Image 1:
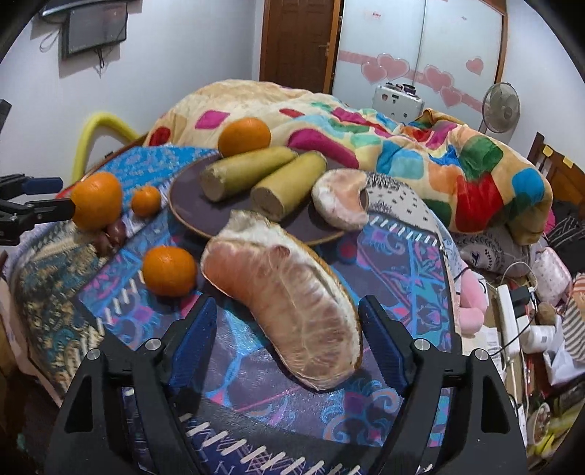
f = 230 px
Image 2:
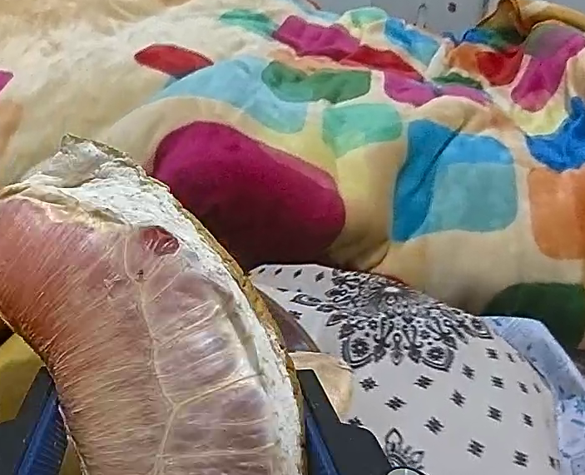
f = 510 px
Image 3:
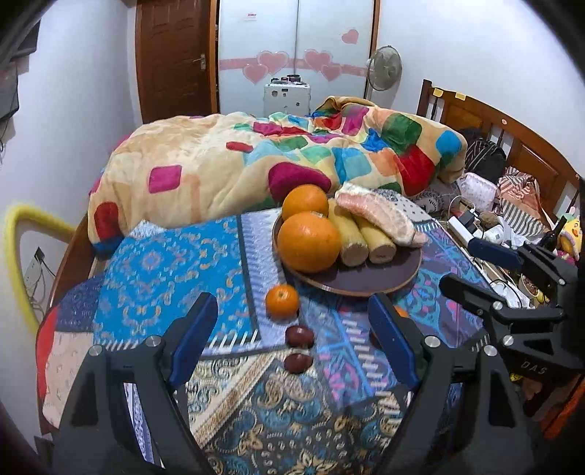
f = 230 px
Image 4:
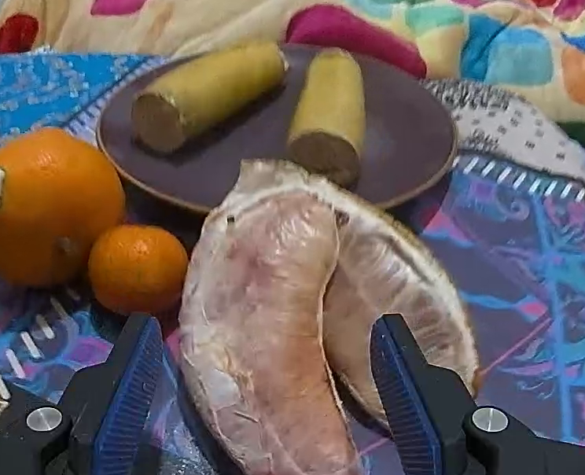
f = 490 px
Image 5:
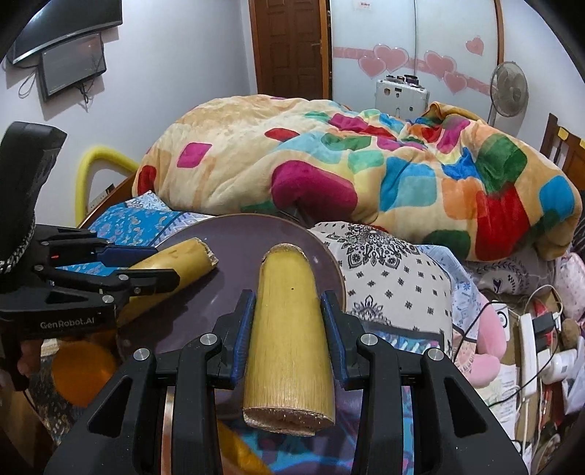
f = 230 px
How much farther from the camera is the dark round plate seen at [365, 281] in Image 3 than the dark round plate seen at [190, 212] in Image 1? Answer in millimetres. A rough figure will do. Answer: 56 millimetres
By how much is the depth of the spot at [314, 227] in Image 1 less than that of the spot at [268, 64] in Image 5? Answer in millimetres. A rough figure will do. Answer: 1796 millimetres
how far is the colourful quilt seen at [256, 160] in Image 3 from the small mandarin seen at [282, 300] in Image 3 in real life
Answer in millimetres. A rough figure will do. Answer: 383 millimetres
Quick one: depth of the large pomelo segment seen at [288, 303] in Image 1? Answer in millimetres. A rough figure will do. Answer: 112 millimetres
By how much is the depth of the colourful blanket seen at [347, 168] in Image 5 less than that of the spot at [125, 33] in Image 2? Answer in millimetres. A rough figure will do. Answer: 205 millimetres
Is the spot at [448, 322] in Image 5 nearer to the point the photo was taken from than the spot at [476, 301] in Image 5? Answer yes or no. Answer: Yes
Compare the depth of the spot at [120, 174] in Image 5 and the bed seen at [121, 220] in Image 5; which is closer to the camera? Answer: The bed seen at [121, 220] in Image 5
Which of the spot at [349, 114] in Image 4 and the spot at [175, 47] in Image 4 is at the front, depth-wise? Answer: The spot at [349, 114] in Image 4
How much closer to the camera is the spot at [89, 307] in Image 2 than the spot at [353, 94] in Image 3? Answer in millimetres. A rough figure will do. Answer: 1777 millimetres
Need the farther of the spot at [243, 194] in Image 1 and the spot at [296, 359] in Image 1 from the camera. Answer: The spot at [243, 194] in Image 1
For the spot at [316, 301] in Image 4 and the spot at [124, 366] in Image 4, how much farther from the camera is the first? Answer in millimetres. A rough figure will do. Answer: 57 millimetres
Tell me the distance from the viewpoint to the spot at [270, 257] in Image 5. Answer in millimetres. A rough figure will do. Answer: 142 millimetres
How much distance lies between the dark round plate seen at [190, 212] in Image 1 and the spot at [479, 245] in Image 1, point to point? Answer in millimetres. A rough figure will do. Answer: 600 millimetres
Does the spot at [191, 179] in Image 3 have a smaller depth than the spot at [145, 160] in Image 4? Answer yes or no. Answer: No
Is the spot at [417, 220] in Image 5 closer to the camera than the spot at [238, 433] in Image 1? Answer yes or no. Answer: No
